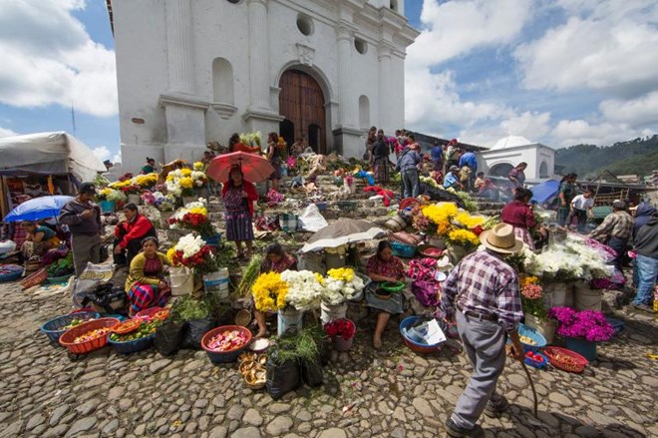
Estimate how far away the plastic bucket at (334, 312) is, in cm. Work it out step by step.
Endpoints: (320, 313), (346, 313)
Physical size ≈ 35.2 cm
Size in pixels = 346 - 320 = 26 px
Focal length ≈ 280 px
Depth = focal length · physical size / size in pixels = 280 · 35.2 / 26 = 379.1 cm
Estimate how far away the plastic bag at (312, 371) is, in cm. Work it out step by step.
Endpoints: (315, 355), (315, 387)
Physical size ≈ 35.3 cm
Size in pixels = 387 - 355 = 32 px
Depth = focal length · physical size / size in pixels = 280 · 35.3 / 32 = 308.9 cm
